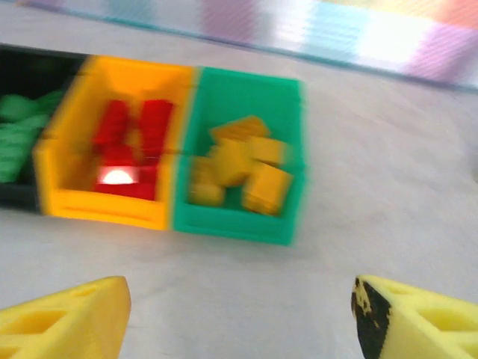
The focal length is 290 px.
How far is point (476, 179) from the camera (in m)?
0.378
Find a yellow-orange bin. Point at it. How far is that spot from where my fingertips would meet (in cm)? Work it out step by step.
Where the fingertips would meet: at (240, 291), depth ~ 9.3 cm
Yellow-orange bin: at (65, 157), depth ~ 28.2 cm
Ahead = object depth - fingertip depth = 28.2 - 9.3 = 18.9 cm
Right of the fingertips ~ -16.6 cm
Down from the fingertips ~ -5.7 cm
Distance = sqrt(ahead**2 + right**2 + down**2) = sqrt(18.9**2 + (-16.6)**2 + (-5.7)**2) = 25.8 cm
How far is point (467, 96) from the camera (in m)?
0.463
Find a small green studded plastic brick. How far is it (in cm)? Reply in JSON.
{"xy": [17, 108], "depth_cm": 35.1}
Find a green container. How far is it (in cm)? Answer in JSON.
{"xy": [229, 96], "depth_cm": 35.6}
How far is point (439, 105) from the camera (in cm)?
44.7
